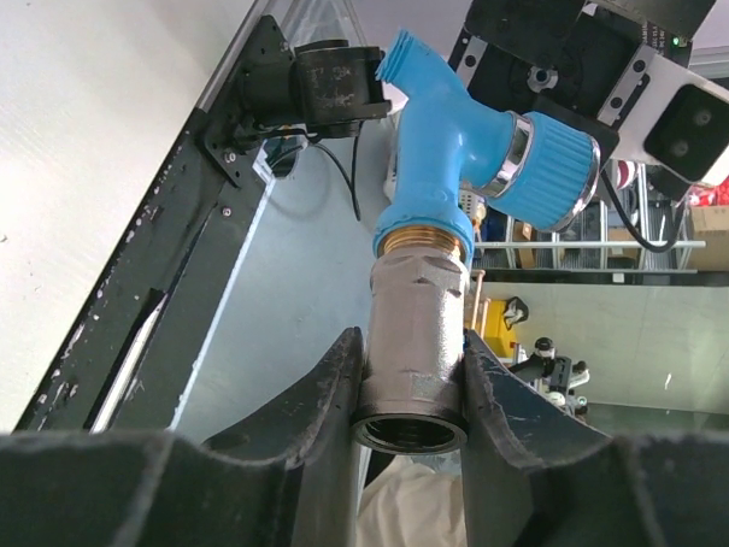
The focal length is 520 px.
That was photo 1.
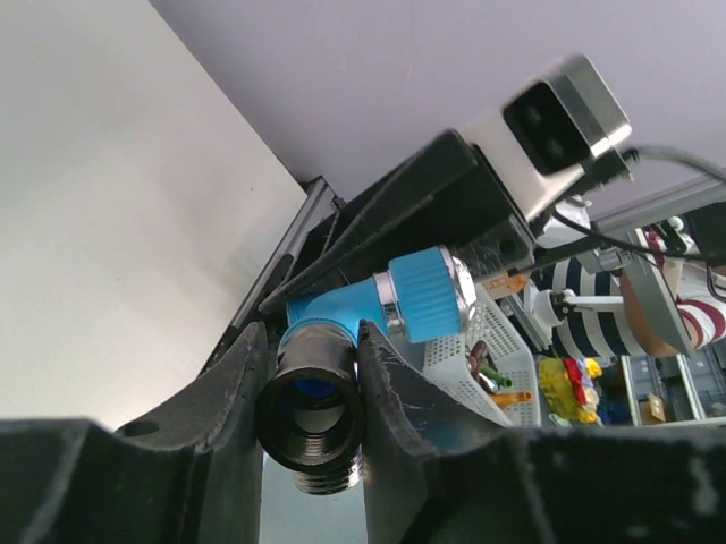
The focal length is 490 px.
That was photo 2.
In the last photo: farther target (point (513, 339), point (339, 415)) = point (513, 339)
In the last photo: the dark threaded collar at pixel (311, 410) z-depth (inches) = 5
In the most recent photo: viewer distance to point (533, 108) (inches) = 9
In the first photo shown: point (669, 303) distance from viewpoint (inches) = 159
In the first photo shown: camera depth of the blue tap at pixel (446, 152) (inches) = 6
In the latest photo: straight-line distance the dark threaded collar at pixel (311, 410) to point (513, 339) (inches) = 43
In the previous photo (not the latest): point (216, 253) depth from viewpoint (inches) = 20
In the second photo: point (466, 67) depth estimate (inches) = 28
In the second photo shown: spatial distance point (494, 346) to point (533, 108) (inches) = 39
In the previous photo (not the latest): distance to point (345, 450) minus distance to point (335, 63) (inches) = -15
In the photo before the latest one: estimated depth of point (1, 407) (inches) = 14
